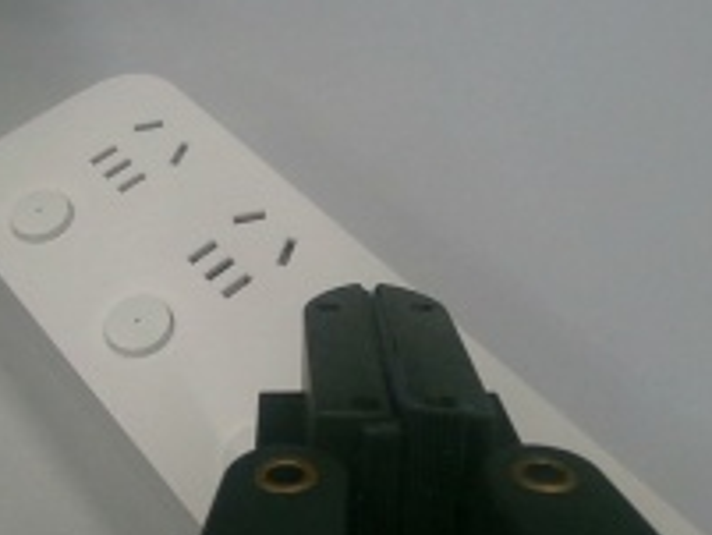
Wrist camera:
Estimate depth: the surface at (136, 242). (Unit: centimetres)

18.1

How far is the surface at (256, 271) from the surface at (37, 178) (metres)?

0.065

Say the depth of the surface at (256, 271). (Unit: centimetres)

17.7

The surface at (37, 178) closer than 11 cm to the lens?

No.

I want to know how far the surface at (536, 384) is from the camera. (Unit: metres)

0.197

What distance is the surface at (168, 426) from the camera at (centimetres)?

15.5

